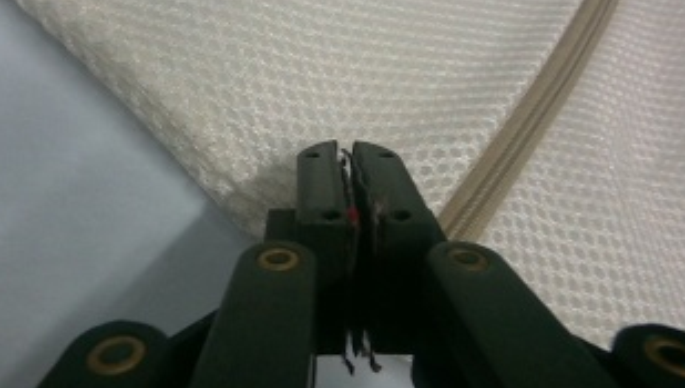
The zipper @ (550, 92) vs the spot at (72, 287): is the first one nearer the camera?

nope

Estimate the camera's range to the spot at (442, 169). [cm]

~11.6cm

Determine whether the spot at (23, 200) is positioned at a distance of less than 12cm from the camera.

yep

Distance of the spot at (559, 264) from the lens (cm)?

~12.7cm

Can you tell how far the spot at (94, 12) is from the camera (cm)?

~9.3cm

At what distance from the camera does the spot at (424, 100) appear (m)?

~0.125m

